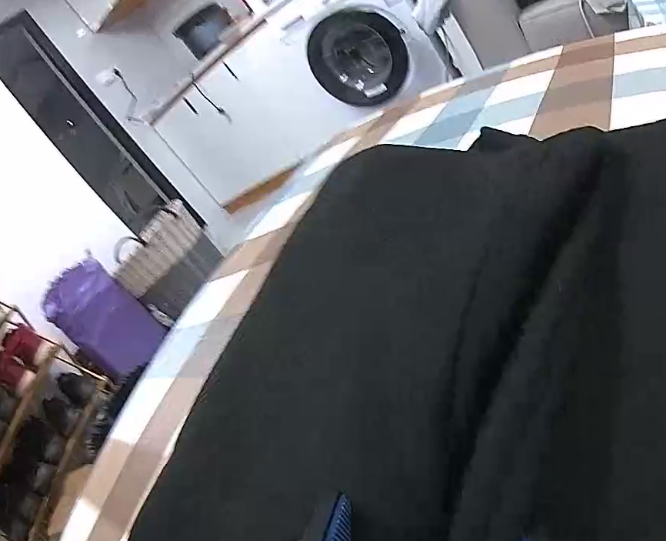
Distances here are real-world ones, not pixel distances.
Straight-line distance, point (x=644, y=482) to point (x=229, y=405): 17.0 cm.
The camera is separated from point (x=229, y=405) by 20.4 cm.
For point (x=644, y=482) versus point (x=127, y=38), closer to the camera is point (x=644, y=482).
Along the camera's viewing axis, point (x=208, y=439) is 19.4 cm out.
